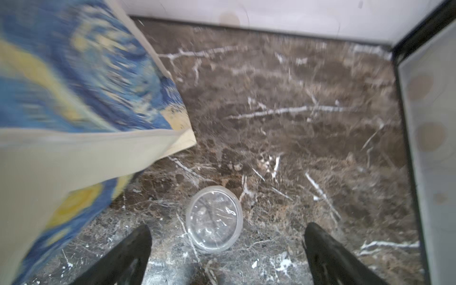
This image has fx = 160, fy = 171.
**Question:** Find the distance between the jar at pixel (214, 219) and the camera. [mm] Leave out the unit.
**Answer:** 218

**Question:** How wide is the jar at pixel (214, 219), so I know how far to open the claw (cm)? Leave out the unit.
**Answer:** 8.0

